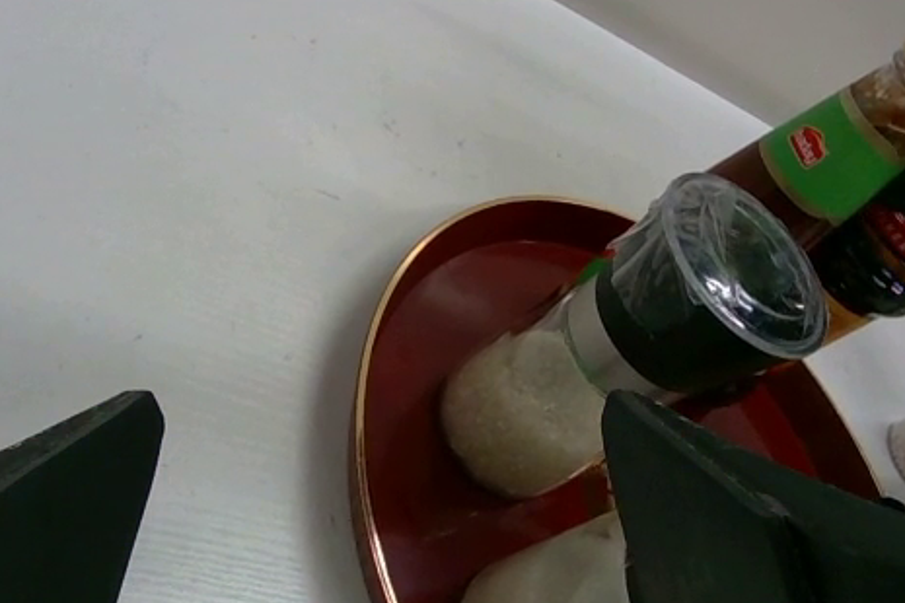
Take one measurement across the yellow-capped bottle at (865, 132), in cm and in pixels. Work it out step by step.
True size ≈ 3.3 cm
Edges: (839, 92), (895, 176)
Apparent size = √((895 - 839)² + (176 - 92)²) = 101 px
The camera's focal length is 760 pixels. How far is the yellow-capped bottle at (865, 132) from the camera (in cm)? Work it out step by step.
Distance from the camera = focal length · true size / apparent size = 760 · 3.3 / 101 = 24.8 cm
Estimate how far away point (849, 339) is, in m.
0.51
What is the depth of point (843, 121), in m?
0.25
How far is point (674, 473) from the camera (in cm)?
11.1
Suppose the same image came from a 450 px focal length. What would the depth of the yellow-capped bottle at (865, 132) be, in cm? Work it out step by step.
Distance from the camera = focal length · true size / apparent size = 450 · 3.3 / 101 = 14.7 cm
